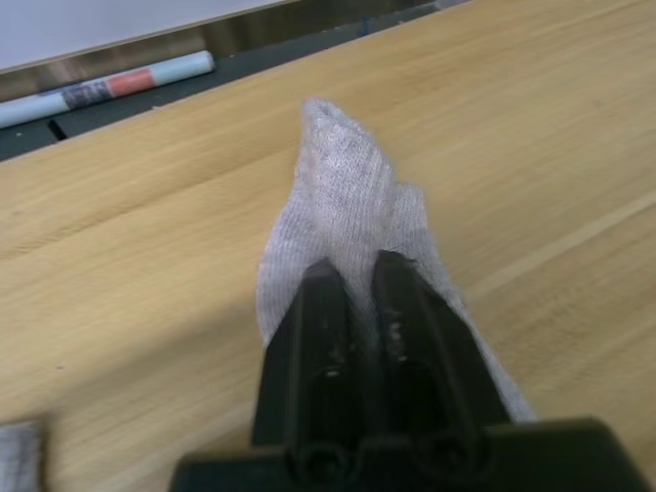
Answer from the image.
Range to pixel (396, 53)? 174 mm
If I drew a straight line from pixel (342, 86) to pixel (260, 339), how long would it be? 106 mm
Measure pixel (107, 231) to pixel (515, 106), straight line. 157 mm
How far is pixel (271, 298) to pixel (396, 53)? 126 mm
From the camera's point of view, is pixel (342, 86) or pixel (466, 330) farther away? Pixel (342, 86)
How far does the camera sit from pixel (271, 298)? 103 mm
what is distance of pixel (107, 231) to the camera 125 mm
